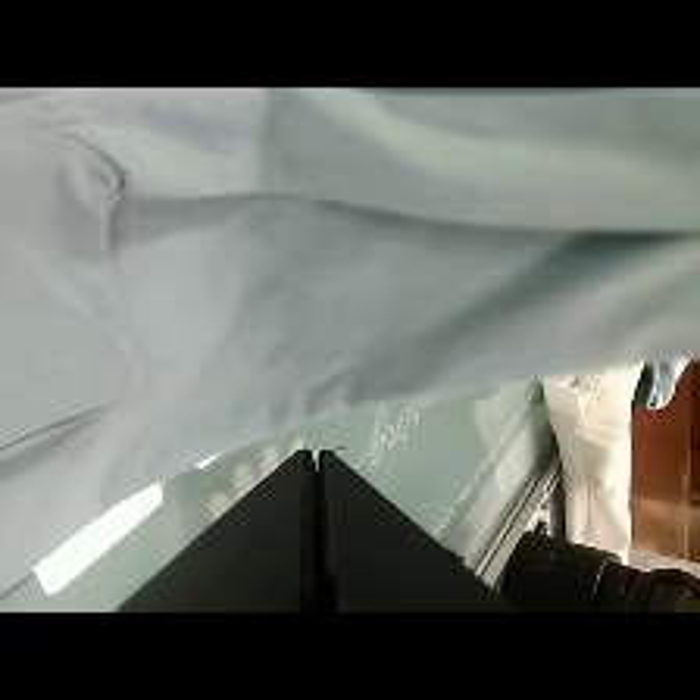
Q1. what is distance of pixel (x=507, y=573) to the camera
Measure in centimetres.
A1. About 60.1 cm

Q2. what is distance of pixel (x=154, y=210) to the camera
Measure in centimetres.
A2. About 29.2 cm

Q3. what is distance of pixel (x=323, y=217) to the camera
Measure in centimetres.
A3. About 37.8 cm

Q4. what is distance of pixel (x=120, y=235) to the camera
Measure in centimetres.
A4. About 28.1 cm

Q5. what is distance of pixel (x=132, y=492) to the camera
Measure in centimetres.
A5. About 30.0 cm

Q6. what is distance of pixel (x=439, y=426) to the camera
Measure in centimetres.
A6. About 50.5 cm

